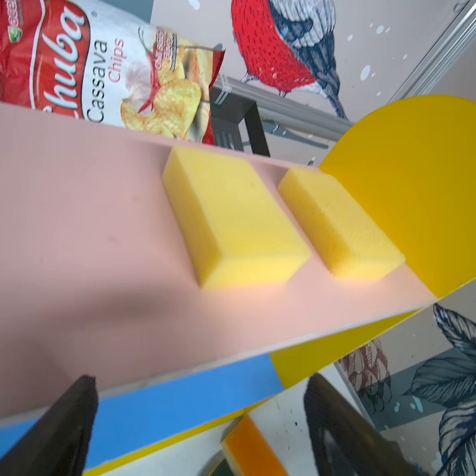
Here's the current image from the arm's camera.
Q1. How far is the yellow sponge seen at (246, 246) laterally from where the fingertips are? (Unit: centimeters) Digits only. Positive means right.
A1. 2.8

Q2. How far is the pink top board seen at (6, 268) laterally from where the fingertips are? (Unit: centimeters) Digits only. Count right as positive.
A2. -8.6

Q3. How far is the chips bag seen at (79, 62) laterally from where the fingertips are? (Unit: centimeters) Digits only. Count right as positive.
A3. -12.8

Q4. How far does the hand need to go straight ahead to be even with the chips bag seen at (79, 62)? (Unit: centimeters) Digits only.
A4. 28.7

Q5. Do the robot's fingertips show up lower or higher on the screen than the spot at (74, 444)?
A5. higher

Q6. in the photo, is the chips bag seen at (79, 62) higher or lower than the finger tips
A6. higher

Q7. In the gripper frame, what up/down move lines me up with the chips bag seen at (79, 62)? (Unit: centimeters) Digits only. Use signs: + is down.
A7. -11.2

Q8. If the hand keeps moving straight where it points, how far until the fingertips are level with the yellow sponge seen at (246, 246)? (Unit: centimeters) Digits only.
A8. 6.9

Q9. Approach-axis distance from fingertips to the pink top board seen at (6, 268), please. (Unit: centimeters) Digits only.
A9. 4.2

